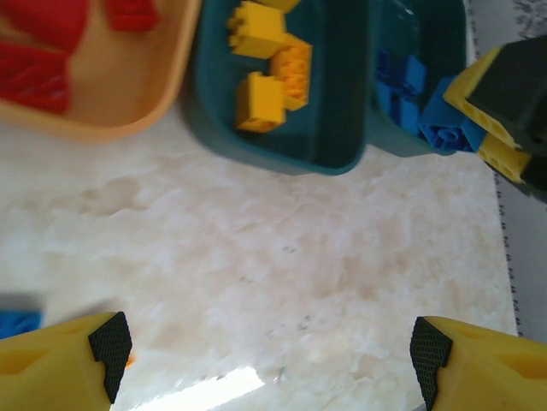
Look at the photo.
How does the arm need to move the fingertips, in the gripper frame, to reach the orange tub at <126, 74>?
left: 112 mm, up: 51 mm, forward: 208 mm
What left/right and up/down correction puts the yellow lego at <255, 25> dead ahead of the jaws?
left: 14 mm, up: 87 mm
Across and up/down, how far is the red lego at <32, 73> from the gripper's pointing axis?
left: 149 mm, up: 57 mm
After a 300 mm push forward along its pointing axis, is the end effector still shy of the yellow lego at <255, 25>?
nope
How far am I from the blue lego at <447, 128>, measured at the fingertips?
around 197 mm
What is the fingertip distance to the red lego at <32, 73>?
around 221 mm
